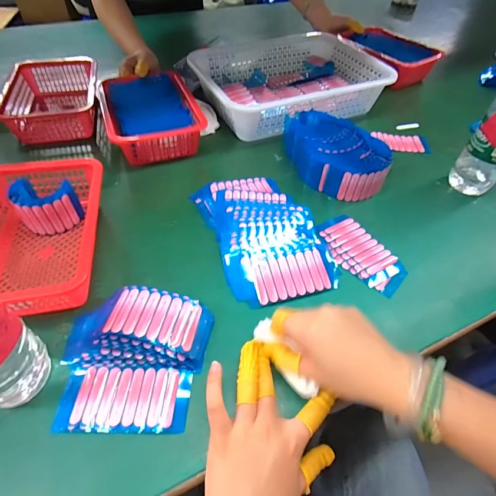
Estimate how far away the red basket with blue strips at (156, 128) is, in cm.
59.7
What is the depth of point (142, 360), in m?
0.302
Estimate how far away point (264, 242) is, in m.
0.439
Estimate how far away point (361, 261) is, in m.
0.437
